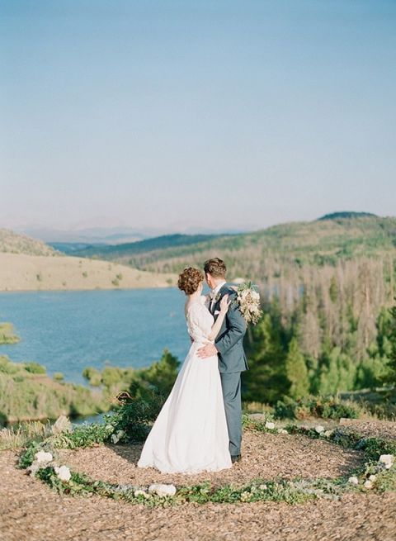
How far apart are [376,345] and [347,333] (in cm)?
1014

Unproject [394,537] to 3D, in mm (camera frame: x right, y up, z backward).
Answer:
(1831, -2480, -5793)

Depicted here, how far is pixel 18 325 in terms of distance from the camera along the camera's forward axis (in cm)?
4403

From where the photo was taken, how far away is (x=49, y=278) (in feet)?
193

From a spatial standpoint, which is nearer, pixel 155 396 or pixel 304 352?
pixel 155 396

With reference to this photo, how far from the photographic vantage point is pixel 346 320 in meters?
72.4

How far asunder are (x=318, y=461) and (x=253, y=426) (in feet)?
7.33

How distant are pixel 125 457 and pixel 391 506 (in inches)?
157

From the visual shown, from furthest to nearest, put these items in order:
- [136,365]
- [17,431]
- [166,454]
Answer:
[136,365]
[17,431]
[166,454]

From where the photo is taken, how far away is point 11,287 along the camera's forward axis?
163 ft

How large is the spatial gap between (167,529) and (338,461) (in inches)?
130

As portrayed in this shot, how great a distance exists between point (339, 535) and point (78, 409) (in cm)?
3207

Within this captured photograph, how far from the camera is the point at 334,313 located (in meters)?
73.9

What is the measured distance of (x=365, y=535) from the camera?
19.4 ft

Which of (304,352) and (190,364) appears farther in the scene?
(304,352)

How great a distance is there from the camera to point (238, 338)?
850cm

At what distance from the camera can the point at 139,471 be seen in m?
8.38

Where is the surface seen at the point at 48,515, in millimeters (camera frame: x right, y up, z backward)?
(-1585, -2594, -6590)

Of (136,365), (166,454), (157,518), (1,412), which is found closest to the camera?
(157,518)

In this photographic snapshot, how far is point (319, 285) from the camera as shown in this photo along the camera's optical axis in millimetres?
79188

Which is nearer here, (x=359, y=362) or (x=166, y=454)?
(x=166, y=454)

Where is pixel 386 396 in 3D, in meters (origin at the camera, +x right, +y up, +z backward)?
(7.83, -5.21, -25.86)

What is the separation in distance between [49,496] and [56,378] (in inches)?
1437
